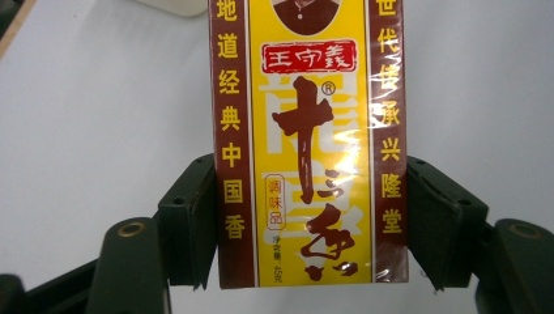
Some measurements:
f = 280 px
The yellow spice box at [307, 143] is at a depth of 8 centimetres.
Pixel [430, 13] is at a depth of 17 centimetres.
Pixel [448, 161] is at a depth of 15 centimetres.
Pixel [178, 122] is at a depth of 20 centimetres.
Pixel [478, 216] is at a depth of 6 centimetres.
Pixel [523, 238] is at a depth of 5 centimetres.
